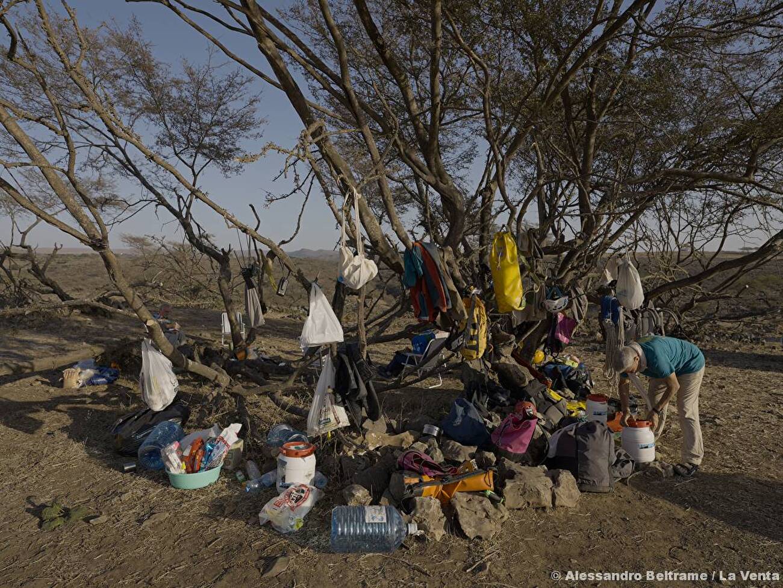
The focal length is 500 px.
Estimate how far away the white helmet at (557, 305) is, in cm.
465.2
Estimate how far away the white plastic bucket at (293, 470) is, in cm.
350.0
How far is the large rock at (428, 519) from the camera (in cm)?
312.1
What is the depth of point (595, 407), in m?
4.508
